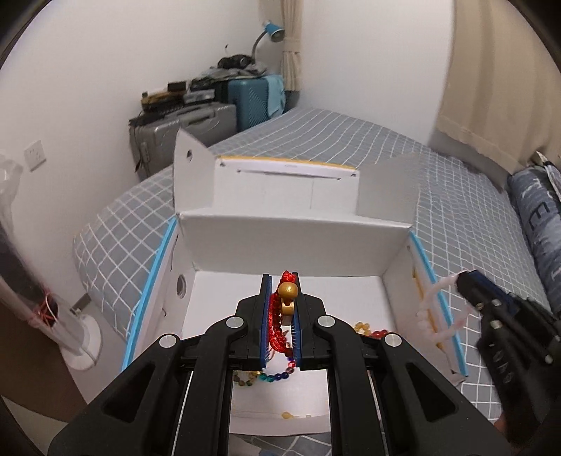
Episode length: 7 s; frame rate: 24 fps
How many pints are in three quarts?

Six pints

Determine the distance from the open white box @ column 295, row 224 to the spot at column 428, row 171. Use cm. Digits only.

88.5

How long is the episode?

The episode is 7 seconds long.

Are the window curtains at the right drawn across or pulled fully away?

Drawn across

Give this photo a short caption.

Gripper reaching over beaded jewellery

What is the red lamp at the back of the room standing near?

The lamp is blue; it's near a curtain

